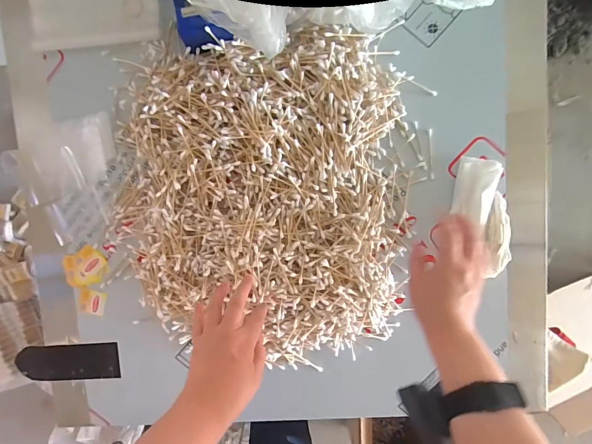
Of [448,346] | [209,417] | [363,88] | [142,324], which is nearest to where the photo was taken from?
[209,417]

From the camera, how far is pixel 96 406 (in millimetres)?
521

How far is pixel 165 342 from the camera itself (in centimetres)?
52.1

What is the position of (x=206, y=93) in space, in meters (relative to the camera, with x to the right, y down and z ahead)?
(-0.125, -0.178, 0.458)

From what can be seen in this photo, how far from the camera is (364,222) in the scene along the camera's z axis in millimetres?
482

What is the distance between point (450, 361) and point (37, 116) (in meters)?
0.65

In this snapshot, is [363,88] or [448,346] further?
[363,88]

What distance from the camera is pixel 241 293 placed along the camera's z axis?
1.318 ft

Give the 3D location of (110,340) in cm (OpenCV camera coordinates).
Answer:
(-30.0, 19.1, 52.0)

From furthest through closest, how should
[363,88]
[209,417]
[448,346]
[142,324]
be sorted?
1. [142,324]
2. [363,88]
3. [448,346]
4. [209,417]

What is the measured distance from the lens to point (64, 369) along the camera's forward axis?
0.52m

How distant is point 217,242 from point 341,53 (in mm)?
308

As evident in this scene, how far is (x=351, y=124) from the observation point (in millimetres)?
462

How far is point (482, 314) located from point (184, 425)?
0.46 m

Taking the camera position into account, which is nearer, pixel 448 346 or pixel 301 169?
pixel 448 346

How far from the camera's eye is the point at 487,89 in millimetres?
514

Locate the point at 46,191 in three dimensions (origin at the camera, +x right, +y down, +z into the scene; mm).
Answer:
(-396, -48, 503)

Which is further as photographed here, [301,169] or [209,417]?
[301,169]

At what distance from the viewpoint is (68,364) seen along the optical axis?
0.52 meters

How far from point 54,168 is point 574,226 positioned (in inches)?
48.49

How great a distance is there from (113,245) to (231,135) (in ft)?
0.85

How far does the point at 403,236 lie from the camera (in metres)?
0.52

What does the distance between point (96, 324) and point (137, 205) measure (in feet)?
0.68
